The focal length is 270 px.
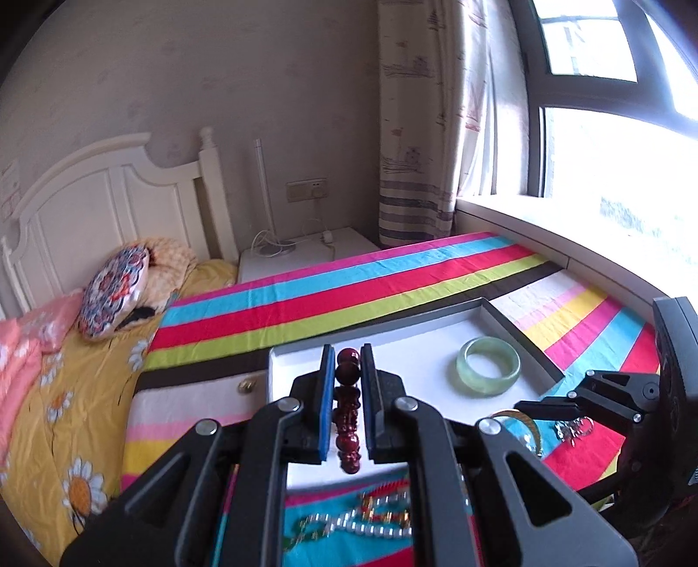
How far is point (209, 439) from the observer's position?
0.199ft

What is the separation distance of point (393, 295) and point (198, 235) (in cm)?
93.0

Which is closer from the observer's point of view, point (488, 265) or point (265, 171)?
point (488, 265)

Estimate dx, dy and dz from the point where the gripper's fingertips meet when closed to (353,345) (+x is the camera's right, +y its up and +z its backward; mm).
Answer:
(7, -35, -189)

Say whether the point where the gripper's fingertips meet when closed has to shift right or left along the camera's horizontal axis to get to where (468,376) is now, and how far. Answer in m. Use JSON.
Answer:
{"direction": "right", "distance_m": 0.127}

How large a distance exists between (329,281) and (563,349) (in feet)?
1.337

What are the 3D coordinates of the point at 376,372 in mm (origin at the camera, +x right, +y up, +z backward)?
(11, -32, -98)

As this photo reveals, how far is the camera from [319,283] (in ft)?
1.612

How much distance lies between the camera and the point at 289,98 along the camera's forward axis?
893mm

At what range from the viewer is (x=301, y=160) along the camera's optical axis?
103.6 centimetres

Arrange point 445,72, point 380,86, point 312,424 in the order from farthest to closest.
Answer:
point 380,86, point 445,72, point 312,424

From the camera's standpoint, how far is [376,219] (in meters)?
1.274

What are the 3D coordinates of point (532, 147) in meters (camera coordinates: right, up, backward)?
(0.720, 0.546, -0.757)

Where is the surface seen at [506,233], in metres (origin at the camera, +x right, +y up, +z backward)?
(0.422, 0.143, -0.618)

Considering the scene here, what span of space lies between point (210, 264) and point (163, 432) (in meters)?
0.872

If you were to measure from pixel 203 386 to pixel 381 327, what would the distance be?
237mm

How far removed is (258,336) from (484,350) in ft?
0.996

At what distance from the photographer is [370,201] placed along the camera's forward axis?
1222 mm

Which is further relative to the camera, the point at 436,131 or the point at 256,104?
the point at 256,104

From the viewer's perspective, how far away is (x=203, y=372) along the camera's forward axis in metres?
0.308

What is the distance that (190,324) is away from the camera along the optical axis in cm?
40.8

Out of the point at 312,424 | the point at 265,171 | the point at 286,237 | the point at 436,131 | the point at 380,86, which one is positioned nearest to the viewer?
the point at 312,424

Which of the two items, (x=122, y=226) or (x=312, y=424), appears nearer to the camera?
(x=312, y=424)

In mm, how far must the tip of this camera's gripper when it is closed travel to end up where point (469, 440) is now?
77

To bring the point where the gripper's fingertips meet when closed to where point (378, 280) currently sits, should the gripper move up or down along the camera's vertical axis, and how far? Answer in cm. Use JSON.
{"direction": "up", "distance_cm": 4.7}

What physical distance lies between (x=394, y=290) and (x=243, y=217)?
0.855 metres

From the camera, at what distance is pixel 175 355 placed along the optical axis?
33.8 centimetres
